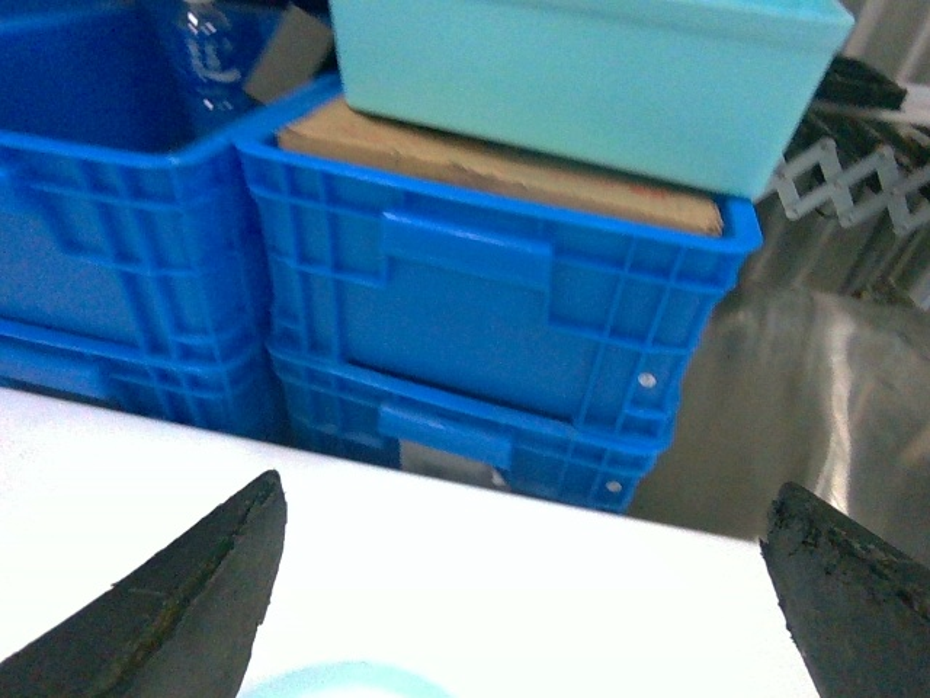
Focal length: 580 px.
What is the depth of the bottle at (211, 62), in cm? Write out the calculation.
Real span ~ 5.9 cm
Endpoints: (183, 68), (239, 57)
Apparent span = sqrt((239 - 183)**2 + (68 - 57)**2) = 57 px
Depth = focal length * real span / apparent span = 580 * 5.9 / 57 = 60.0 cm
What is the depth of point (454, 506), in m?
0.422
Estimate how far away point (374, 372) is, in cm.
44.1
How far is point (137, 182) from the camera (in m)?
0.337
